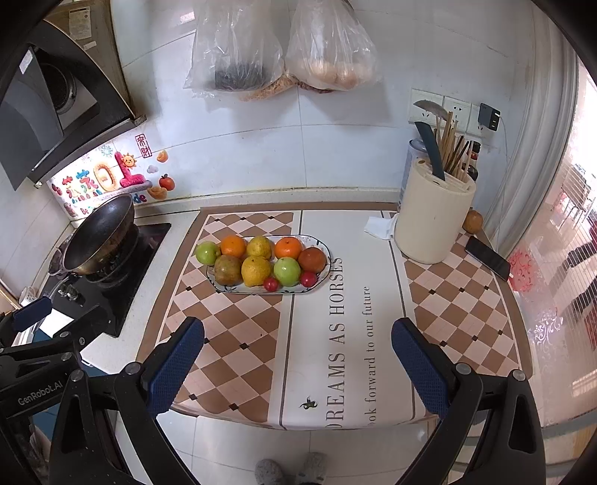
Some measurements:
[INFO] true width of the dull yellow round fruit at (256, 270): 5.8 centimeters
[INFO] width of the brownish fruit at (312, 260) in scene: 5.4 centimeters
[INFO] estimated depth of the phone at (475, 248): 48.1 centimeters
